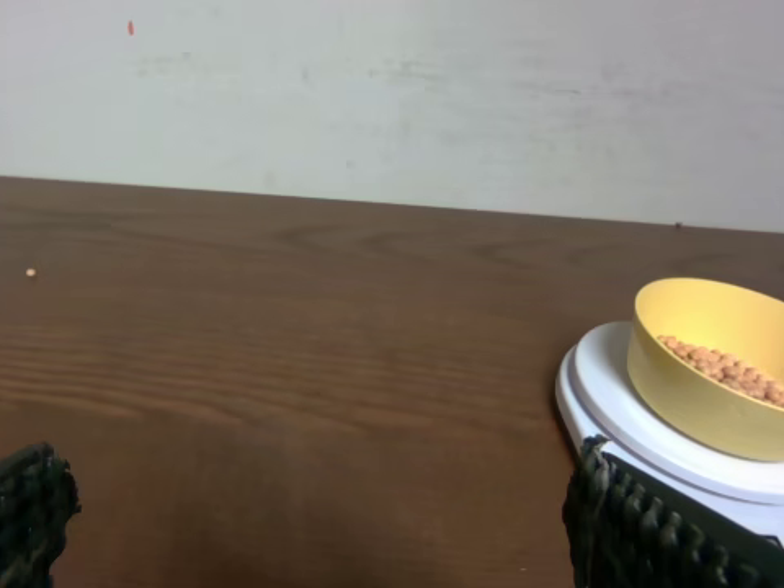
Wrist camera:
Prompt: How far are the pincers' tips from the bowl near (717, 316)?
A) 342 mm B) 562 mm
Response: A) 342 mm

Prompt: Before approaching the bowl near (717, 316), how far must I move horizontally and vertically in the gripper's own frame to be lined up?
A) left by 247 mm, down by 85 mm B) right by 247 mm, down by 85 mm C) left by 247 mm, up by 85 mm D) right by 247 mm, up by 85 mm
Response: B) right by 247 mm, down by 85 mm

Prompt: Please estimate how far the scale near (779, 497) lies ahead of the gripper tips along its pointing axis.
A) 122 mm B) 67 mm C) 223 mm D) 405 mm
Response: A) 122 mm

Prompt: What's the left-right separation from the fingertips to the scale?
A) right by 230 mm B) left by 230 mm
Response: A) right by 230 mm

